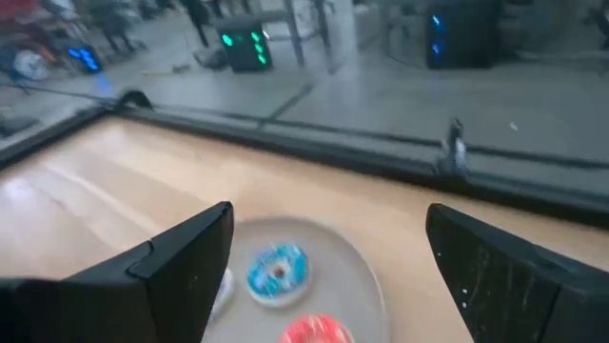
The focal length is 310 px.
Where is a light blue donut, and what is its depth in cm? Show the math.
Position in the image: (284, 256)
Opposite edges: (247, 280), (308, 261)
Size in pixels = sqrt((308 - 247)^2 + (280 - 261)^2) = 64 px
Real size ≈ 4.7 cm
Distance from the camera = focal length * real size / size in pixels = 310 * 4.7 / 64 = 22.8 cm
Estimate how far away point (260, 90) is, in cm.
299.8
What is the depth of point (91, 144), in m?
0.561
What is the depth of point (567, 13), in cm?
223.4
